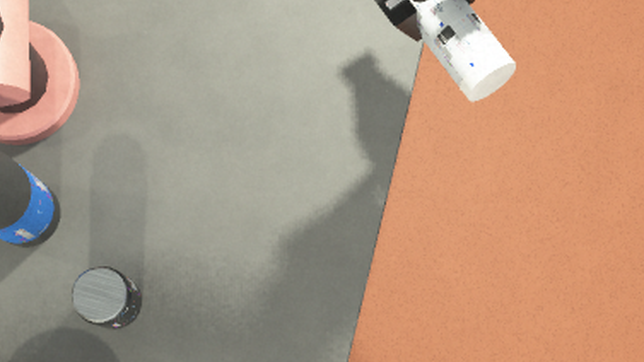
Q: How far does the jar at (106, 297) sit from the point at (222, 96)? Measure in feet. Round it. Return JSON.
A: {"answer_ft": 1}
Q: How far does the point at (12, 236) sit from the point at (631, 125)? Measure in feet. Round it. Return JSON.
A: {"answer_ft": 4}
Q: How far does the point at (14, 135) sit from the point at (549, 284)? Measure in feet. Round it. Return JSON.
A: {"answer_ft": 3}
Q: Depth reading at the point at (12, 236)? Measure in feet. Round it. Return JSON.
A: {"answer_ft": 4}
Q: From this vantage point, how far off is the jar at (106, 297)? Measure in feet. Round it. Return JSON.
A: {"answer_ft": 4}
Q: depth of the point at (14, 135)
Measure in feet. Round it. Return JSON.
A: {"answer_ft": 4}
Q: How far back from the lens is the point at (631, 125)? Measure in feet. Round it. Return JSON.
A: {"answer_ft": 7}
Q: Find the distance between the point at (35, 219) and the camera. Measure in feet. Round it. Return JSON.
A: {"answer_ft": 4}
